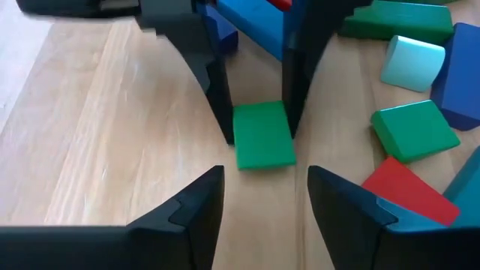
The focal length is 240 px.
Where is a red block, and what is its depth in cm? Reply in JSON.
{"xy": [394, 183], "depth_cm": 12.1}
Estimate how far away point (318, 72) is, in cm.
17.0
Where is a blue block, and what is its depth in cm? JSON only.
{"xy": [455, 92], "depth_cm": 14.9}
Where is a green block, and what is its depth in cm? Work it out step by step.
Location: (264, 142)
Endpoints: (235, 139), (290, 132)
Size in the image = sqrt((290 - 235)^2 + (139 - 132)^2) = 55 px
Real size: about 3.0 cm
Distance from the camera = focal length * real size / size in the image = 240 * 3.0 / 55 = 13.1 cm
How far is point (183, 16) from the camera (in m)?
0.099
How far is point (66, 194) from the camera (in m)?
0.139
